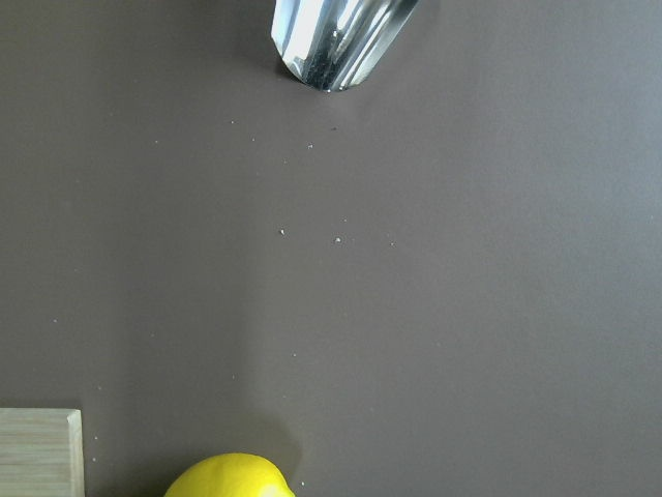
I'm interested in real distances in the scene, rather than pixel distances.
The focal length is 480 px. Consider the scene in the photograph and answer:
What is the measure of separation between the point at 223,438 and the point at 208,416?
0.020 m

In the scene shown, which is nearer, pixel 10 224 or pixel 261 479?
pixel 261 479

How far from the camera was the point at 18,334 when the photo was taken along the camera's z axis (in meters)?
0.342

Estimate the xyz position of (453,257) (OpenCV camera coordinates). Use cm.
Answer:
(8.6, 0.7, 34.0)

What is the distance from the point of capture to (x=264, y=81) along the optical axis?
333 millimetres

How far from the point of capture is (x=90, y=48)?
33.2 centimetres

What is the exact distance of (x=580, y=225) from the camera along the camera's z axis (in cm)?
34.0

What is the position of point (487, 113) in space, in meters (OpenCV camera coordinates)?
(0.109, -0.094, 0.335)

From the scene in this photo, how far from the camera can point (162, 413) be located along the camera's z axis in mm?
347

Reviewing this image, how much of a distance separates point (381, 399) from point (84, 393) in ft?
0.705

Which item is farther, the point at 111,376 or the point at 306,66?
the point at 111,376

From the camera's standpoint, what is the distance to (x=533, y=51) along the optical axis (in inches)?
13.12

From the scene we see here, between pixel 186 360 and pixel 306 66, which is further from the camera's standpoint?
pixel 186 360

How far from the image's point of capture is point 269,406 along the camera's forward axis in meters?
0.347

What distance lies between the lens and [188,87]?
33.3cm

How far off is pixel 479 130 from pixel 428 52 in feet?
0.214

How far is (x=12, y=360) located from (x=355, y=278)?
0.254 metres

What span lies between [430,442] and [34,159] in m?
0.347

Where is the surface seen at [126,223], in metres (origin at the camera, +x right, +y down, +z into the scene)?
(-0.145, -0.017, 0.338)

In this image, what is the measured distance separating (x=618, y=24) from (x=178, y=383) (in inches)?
15.82

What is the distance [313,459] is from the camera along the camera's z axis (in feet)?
1.147
